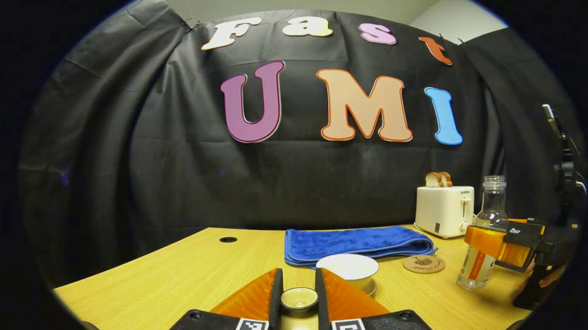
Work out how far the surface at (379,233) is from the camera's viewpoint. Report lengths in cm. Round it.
41 centimeters.
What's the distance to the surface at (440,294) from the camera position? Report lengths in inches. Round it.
6 inches.
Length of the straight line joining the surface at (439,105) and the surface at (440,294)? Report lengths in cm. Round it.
79 centimeters.
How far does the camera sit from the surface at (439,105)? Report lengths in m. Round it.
0.60 meters.
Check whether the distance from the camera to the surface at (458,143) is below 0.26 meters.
No.
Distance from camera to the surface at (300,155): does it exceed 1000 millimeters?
No.
